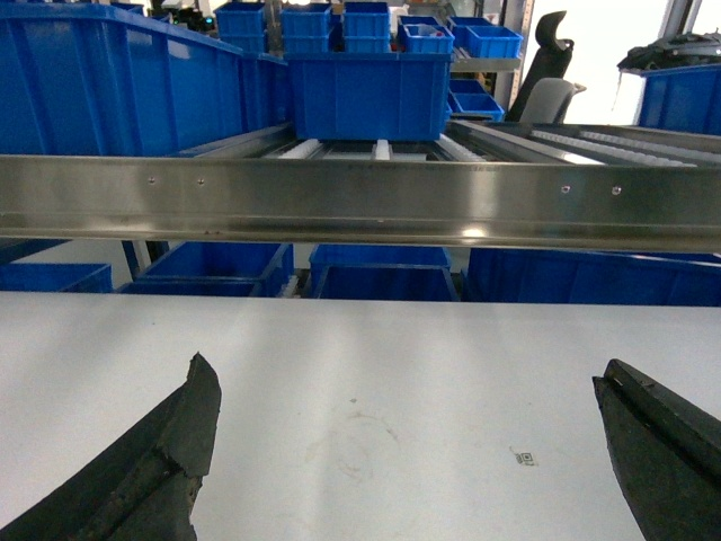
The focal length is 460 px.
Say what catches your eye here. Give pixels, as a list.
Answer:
- dark office chair [546, 68]

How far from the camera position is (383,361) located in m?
0.497

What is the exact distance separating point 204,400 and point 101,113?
54.2 cm

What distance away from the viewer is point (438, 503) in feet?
1.150

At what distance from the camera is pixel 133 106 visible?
1.731 feet

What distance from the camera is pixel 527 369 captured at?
0.489m

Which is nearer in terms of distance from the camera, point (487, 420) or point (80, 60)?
point (487, 420)

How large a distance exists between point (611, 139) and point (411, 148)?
54.3cm

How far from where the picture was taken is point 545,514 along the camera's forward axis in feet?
1.129

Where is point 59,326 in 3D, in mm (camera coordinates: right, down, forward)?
(-378, 56, 552)

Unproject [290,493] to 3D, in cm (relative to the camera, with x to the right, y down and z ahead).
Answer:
(-6.3, 16.7, 35.6)

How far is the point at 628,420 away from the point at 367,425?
0.350m

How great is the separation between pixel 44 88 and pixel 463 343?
1.799 ft

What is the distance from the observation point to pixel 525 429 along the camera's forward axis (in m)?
0.415

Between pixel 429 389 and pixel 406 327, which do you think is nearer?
pixel 429 389

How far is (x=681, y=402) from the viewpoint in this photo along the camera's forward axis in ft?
0.279

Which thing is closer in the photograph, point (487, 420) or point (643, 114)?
point (487, 420)

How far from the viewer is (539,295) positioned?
0.871m
